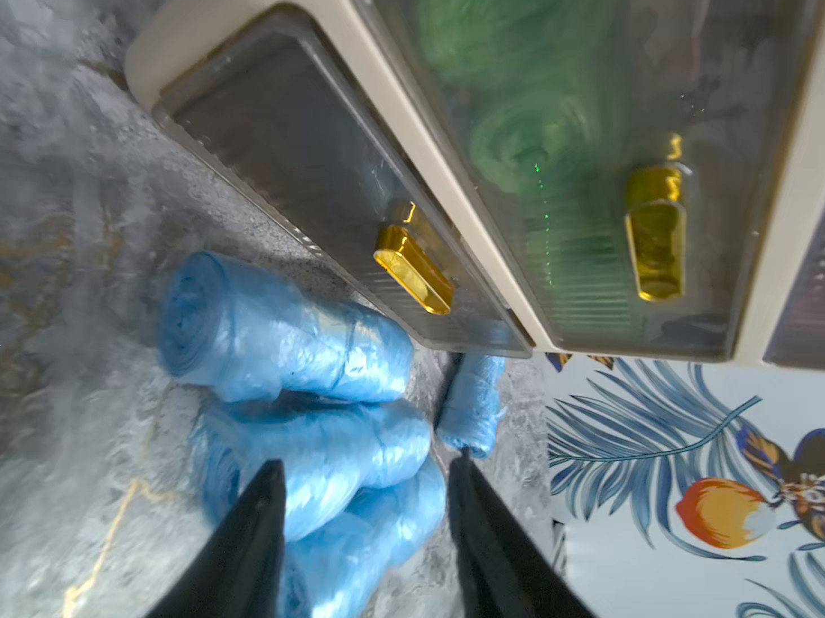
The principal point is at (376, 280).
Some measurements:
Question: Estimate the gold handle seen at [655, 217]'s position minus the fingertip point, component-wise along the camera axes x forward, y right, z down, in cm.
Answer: 0.0, 7.1, -6.2

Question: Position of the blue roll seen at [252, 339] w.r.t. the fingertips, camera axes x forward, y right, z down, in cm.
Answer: 1.7, -3.5, -3.1

